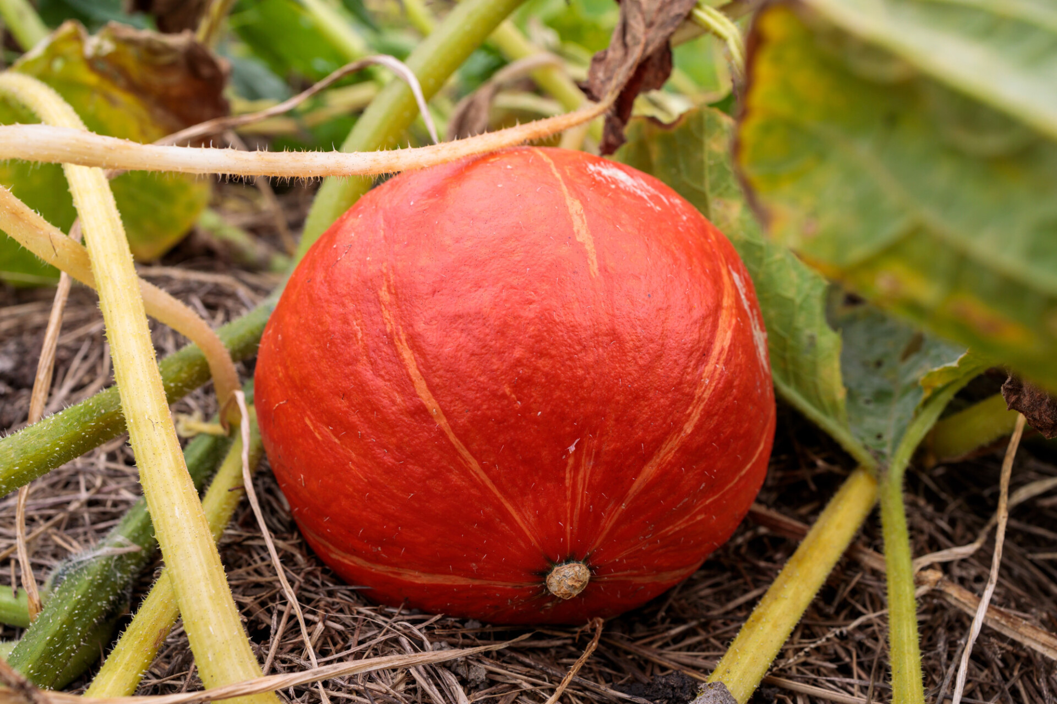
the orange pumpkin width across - 17.7 cm
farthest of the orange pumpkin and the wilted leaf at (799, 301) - the wilted leaf
